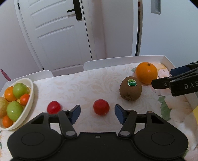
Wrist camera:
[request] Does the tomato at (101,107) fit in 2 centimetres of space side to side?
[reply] no
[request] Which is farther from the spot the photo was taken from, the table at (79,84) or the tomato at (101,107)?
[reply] the table
